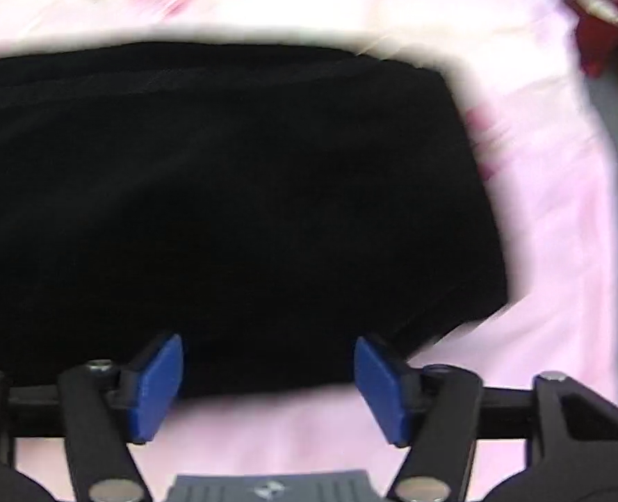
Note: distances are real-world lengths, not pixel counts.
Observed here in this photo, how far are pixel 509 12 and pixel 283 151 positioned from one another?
310 millimetres

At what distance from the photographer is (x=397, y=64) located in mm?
334

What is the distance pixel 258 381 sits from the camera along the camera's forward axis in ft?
0.739

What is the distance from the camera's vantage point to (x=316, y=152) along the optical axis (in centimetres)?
29.4

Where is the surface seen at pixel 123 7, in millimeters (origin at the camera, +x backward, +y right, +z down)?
(-397, -160, -211)

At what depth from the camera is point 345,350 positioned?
0.237m

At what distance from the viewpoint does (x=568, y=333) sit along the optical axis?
291 mm

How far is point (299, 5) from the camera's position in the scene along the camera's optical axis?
42.1 centimetres

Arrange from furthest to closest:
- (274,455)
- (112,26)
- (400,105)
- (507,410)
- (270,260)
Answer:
(112,26) → (400,105) → (270,260) → (274,455) → (507,410)

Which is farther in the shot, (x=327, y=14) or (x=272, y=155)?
(x=327, y=14)

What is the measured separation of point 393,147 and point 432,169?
0.026m

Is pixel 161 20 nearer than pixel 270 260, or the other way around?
pixel 270 260

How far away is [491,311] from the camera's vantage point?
25.8 cm

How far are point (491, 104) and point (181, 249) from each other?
263mm

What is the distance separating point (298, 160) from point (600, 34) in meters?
1.701

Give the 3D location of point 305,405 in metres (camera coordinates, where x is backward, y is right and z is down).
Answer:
(-0.231, -0.001, 0.070)

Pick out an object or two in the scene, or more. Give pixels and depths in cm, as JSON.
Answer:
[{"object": "pants", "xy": [104, 183], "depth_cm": 28.4}, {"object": "bedspread", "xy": [542, 197], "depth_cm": 34.8}]

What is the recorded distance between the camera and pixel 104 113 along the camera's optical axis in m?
0.315
